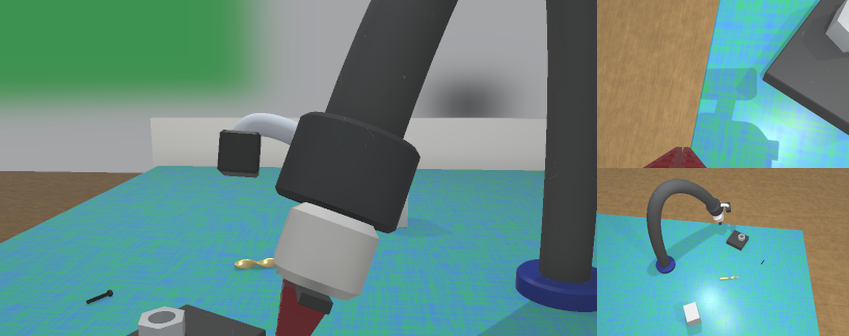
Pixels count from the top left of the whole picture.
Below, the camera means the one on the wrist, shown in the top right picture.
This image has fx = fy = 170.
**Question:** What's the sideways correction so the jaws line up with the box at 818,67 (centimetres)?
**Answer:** 9.7 cm right

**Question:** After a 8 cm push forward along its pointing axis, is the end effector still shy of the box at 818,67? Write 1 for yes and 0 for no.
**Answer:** 0

